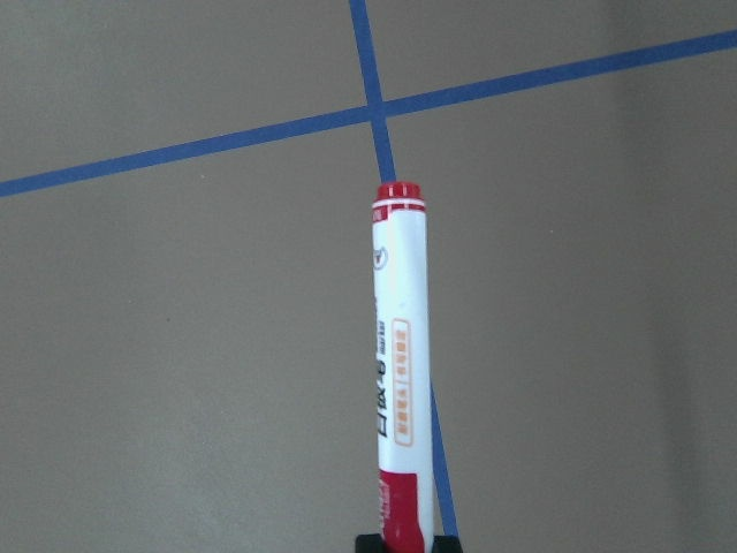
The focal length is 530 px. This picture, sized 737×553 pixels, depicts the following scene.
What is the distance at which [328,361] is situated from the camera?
0.377m

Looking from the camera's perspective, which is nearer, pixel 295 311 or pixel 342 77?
pixel 342 77

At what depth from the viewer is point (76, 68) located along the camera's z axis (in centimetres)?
36.3

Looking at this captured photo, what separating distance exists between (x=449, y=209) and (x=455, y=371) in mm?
112

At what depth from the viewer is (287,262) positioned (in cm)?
36.9

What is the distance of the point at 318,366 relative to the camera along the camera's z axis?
0.378m

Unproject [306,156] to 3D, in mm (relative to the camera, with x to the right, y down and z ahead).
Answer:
(-41, -82, 357)

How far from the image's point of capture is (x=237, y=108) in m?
0.357

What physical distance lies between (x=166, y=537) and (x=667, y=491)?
0.368 metres

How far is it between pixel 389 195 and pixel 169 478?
35.2cm

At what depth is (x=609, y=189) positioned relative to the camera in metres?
0.342

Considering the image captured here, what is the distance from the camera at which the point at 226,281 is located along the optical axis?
375 millimetres

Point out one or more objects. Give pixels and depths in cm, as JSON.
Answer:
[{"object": "red pen", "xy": [400, 369], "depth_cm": 13.7}]

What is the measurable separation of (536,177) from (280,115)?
0.172 meters

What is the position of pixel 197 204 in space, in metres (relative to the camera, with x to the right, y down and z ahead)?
(-0.118, -0.051, 0.369)

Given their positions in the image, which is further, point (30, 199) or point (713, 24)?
point (30, 199)

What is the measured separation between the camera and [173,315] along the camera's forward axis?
383mm

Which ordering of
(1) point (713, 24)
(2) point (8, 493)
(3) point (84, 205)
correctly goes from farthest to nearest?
(2) point (8, 493) > (3) point (84, 205) > (1) point (713, 24)
